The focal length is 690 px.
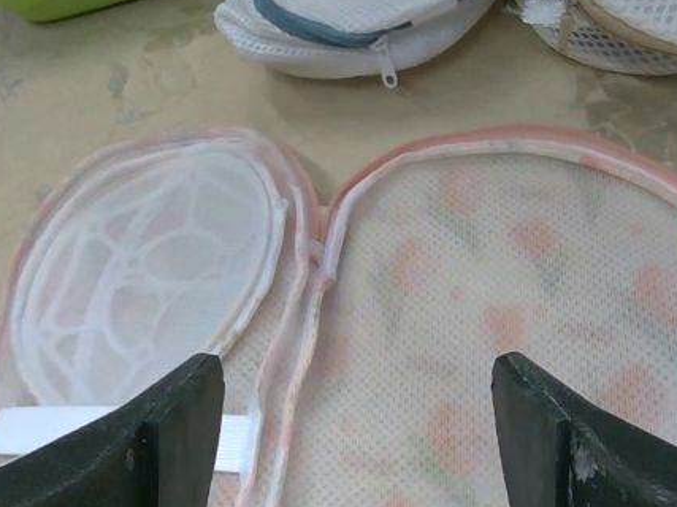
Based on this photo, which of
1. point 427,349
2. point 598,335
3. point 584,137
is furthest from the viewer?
point 584,137

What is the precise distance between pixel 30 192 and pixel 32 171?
0.019m

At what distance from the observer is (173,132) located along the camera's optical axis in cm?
36.7

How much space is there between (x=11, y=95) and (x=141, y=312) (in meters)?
0.245

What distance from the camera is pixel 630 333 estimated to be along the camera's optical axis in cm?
26.3

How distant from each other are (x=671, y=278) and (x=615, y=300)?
0.024 m

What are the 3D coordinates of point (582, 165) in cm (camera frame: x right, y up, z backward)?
(11.2, 4.0, -31.3)

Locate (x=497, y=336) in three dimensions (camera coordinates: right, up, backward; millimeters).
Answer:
(66, -35, -280)

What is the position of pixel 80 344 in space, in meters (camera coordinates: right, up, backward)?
(-0.124, -0.044, -0.332)

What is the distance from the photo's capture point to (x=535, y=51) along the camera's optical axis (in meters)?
0.363

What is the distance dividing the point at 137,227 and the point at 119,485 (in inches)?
11.41

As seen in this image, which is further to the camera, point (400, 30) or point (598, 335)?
point (400, 30)

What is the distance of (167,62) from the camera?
455 mm

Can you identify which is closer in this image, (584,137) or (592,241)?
(592,241)

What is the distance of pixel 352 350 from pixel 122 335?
115 mm

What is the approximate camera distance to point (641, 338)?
260mm

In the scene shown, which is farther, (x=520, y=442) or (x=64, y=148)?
(x=64, y=148)

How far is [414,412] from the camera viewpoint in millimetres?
272

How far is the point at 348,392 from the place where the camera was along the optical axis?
28.6 cm

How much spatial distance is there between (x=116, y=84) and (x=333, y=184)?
19.2 centimetres

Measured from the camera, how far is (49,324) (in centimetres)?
34.0

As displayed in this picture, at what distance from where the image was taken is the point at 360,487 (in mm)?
261

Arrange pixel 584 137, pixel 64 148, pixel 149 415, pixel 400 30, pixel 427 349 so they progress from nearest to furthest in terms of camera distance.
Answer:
pixel 149 415 → pixel 427 349 → pixel 584 137 → pixel 400 30 → pixel 64 148
